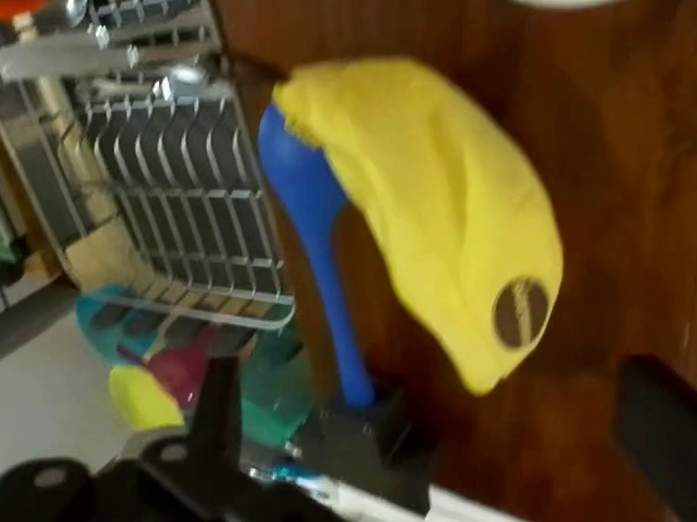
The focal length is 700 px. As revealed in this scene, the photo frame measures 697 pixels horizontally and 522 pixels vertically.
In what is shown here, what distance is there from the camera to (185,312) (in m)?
0.75

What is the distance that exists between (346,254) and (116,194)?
1.250 ft

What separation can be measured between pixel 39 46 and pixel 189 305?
0.976 feet

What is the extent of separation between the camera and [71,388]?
2.43m

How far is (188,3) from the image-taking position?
1.799 feet

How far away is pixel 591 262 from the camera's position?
0.35 metres

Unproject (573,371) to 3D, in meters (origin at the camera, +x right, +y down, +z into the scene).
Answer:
(0.123, 0.061, 0.390)

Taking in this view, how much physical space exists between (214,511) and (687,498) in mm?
92

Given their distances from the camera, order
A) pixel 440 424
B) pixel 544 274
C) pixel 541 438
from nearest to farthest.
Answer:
pixel 544 274
pixel 541 438
pixel 440 424

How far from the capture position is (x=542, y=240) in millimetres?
326

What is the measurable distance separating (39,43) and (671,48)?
496 millimetres

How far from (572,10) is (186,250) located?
0.50 meters

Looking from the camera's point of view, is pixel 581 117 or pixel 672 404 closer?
pixel 672 404

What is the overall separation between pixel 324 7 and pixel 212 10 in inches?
3.20

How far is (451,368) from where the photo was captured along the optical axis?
44.1 cm

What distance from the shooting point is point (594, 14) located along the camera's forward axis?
11.70 inches

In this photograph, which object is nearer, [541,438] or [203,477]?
[203,477]

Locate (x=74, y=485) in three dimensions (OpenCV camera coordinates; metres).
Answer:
(-0.041, 0.034, 0.101)

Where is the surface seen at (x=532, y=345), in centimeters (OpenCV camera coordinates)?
(9.2, 4.3, 35.7)

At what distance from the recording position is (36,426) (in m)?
2.30

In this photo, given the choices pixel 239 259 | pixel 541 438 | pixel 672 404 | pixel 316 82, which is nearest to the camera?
pixel 672 404

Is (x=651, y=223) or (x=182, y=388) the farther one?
(x=182, y=388)

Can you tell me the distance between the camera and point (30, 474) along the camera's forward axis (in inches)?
4.02
